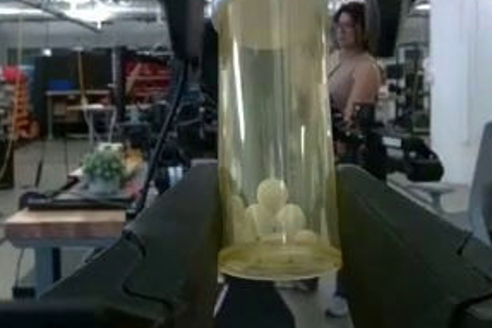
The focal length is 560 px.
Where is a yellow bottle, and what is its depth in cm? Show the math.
Pixel: (271, 14)
Edge pixels: (219, 121), (329, 118)
Size in pixels = √((329 − 219)² + (121 − 118)²) = 110 px
Real size ≈ 2.1 cm
Depth = focal length × real size / size in pixels = 560 × 2.1 / 110 = 10.7 cm
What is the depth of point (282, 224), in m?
0.091
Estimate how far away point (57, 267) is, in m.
1.496
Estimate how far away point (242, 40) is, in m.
0.113
